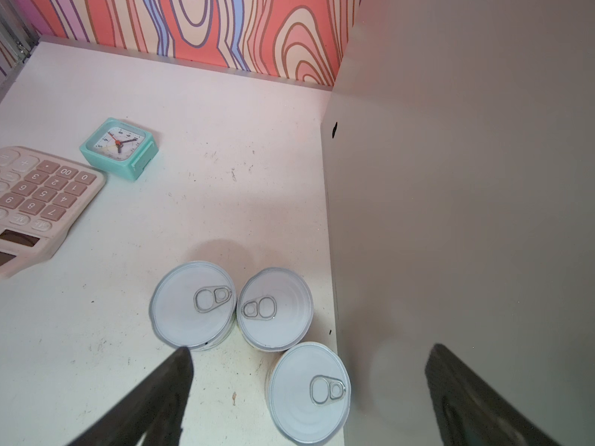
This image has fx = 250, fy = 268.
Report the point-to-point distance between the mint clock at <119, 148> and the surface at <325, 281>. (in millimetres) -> around 308 millimetres
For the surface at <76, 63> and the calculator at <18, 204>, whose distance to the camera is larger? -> the surface at <76, 63>
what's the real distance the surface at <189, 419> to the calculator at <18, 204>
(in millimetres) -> around 280 millimetres
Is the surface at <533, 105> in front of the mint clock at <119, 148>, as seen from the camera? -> yes
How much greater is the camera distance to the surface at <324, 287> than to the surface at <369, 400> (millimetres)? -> around 109 millimetres
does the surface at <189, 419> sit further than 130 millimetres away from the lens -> yes
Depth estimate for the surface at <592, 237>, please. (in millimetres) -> around 78 millimetres
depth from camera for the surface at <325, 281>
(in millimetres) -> around 331 millimetres
